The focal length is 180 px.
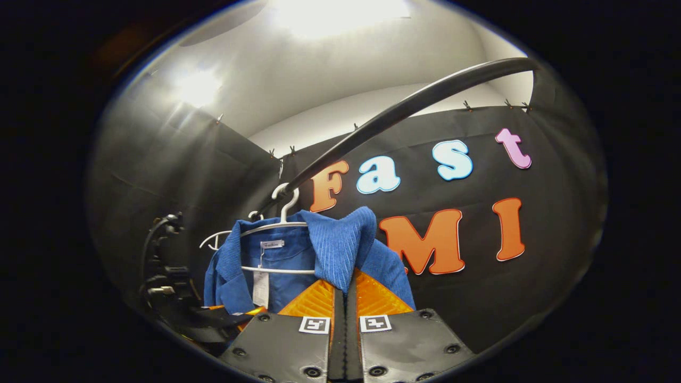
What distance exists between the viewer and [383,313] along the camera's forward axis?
7.0 centimetres

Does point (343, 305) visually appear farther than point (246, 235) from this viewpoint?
No

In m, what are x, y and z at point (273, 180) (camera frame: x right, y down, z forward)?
(-0.517, -0.133, 1.216)

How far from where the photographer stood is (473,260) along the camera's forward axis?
50.6cm

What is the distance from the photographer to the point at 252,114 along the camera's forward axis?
1.836m

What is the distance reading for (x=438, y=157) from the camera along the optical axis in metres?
0.764

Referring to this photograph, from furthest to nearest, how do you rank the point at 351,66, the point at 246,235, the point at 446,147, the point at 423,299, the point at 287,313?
the point at 351,66
the point at 446,147
the point at 423,299
the point at 246,235
the point at 287,313

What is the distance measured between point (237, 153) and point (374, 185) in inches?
36.18

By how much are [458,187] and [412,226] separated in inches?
12.09

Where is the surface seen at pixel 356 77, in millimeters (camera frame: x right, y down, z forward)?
(162, -1478, 1465)

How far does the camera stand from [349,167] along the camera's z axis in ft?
3.293

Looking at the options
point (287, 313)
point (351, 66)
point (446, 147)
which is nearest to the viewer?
point (287, 313)

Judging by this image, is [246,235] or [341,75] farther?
[341,75]

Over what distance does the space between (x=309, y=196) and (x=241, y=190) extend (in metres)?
0.452

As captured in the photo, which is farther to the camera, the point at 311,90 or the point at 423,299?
the point at 311,90

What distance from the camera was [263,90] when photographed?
1.503m

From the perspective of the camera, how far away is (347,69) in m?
1.344

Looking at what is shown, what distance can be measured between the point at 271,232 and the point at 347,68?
6.293 ft

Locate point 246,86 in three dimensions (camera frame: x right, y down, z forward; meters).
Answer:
(-1.124, -1.451, 1.377)

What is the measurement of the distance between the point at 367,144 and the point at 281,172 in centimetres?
71.3

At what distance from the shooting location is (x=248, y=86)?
138.5cm

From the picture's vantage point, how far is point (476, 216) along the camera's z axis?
22.47 inches

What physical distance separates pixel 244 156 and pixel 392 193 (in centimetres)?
98.2
